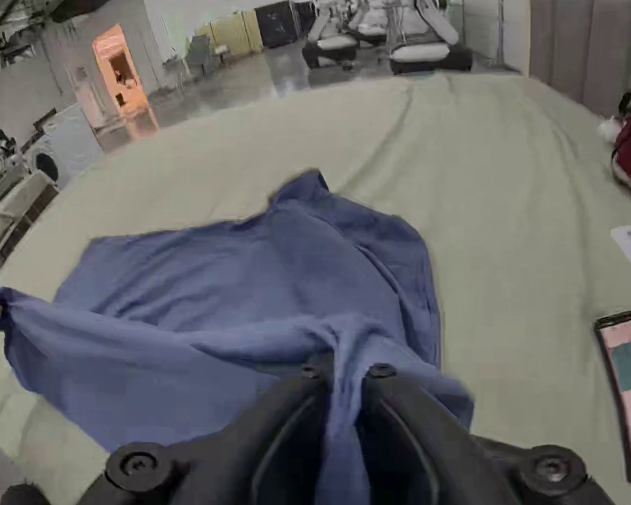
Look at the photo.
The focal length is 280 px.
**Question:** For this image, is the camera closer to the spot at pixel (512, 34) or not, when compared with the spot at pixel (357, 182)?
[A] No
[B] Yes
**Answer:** A

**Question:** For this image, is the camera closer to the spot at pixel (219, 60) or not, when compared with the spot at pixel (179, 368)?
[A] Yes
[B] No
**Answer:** B

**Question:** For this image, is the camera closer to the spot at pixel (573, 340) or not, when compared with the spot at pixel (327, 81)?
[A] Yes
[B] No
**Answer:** A

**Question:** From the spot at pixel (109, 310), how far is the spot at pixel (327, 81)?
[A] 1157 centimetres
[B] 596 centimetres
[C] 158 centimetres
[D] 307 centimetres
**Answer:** D

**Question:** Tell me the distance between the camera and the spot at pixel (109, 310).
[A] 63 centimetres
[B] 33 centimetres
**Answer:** B

